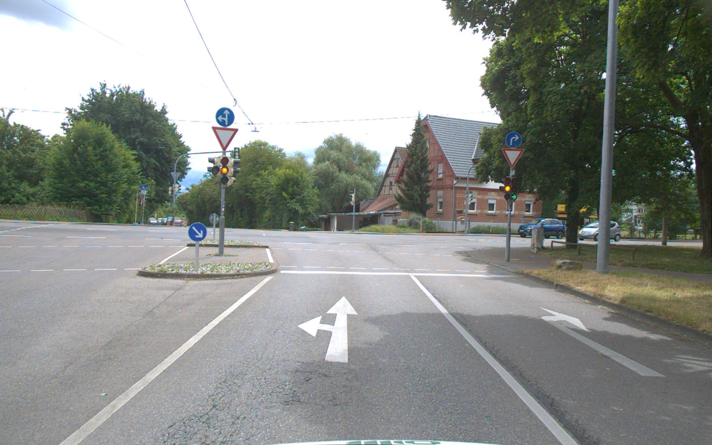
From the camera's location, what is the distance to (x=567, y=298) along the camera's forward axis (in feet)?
41.0

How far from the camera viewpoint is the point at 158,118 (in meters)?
65.8

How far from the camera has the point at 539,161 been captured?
2831 cm

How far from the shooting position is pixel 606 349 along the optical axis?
7.36 metres

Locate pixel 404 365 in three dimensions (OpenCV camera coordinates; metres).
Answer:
(0.44, 1.45, 6.22)

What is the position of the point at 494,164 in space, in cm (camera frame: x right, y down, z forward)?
(630, -246, 2841)

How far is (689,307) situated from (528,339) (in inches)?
149

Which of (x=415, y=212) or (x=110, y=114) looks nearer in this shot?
(x=415, y=212)

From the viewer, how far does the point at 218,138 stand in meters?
18.8

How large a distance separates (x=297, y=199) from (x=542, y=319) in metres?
58.3

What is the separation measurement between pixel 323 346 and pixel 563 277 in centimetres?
984

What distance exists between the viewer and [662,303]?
10.2 metres

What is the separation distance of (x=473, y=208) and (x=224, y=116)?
38.7 metres

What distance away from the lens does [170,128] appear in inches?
3060

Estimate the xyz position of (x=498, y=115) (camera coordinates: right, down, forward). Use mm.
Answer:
(6448, -4682, 28318)

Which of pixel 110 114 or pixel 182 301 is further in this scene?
pixel 110 114

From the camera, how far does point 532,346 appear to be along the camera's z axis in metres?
7.38

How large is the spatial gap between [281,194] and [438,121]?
67.6ft

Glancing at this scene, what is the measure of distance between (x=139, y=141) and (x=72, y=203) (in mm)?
21172

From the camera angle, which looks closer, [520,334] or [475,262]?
[520,334]

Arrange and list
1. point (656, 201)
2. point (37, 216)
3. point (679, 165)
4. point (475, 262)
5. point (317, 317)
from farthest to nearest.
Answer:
1. point (37, 216)
2. point (656, 201)
3. point (679, 165)
4. point (475, 262)
5. point (317, 317)

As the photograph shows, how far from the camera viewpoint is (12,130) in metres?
50.3

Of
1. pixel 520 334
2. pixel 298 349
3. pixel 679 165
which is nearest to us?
pixel 298 349
